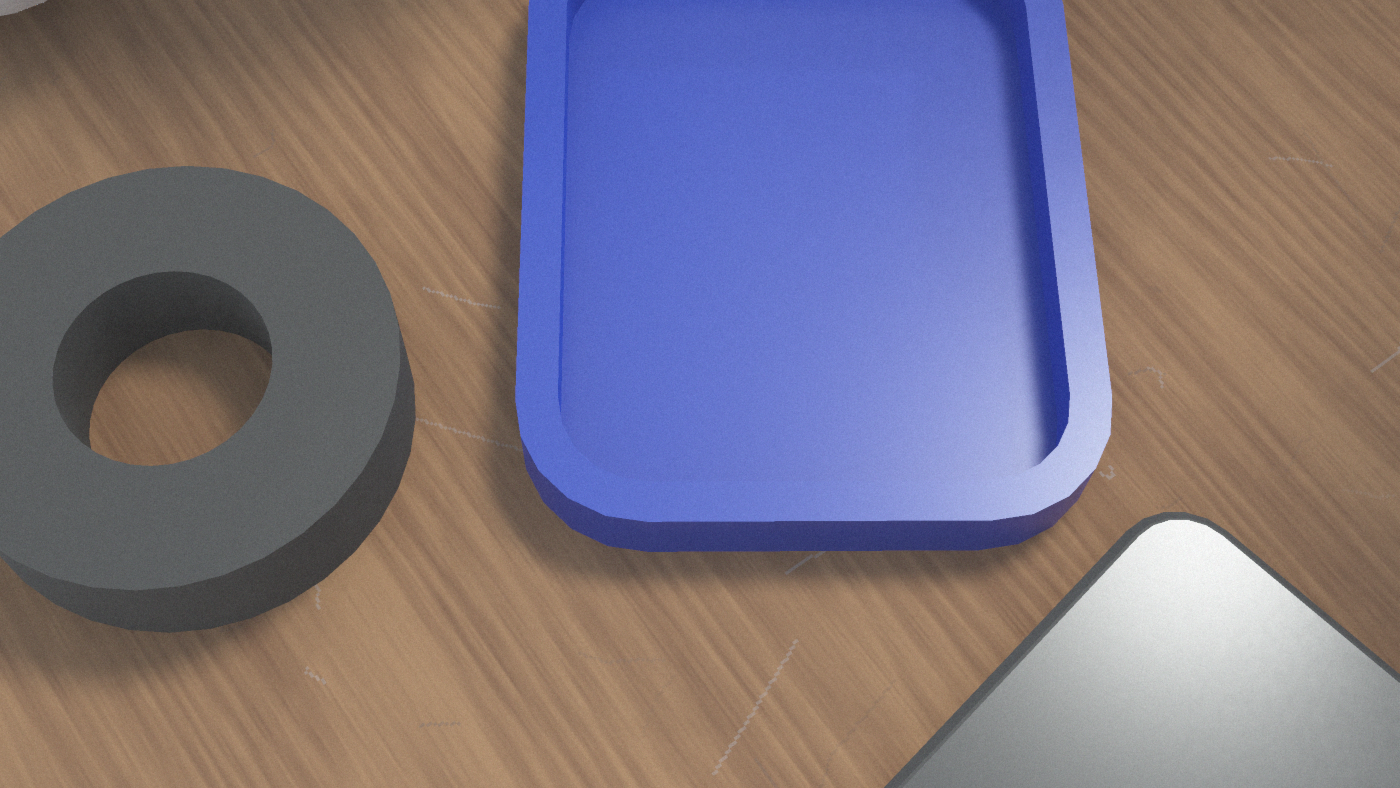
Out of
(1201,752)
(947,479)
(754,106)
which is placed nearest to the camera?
(1201,752)

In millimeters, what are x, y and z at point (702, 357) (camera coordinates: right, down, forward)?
(0, -6, 284)

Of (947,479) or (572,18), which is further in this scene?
(572,18)

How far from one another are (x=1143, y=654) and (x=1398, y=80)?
0.402 feet

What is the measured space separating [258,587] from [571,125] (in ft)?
0.312

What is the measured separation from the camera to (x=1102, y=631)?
10.26 inches

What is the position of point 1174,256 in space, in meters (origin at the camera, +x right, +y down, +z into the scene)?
(0.079, -0.023, 0.298)

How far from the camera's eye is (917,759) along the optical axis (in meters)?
0.253

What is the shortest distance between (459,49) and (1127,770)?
0.164 m

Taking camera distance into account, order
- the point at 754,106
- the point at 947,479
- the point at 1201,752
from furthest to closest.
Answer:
1. the point at 754,106
2. the point at 947,479
3. the point at 1201,752

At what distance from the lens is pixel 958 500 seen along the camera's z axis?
264 mm

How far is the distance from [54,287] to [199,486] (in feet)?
0.135

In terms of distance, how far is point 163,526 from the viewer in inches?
9.96

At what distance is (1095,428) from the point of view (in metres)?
0.270

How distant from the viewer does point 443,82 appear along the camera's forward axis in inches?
12.19

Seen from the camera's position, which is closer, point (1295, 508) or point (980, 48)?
point (1295, 508)

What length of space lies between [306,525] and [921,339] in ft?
0.330

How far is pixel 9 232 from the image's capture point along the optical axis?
0.896 feet

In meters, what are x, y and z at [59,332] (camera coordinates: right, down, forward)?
(-0.095, -0.009, 0.266)

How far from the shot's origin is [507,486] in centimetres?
27.7

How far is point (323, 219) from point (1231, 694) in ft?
0.500

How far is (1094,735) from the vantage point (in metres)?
0.254

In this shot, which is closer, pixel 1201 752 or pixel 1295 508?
pixel 1201 752
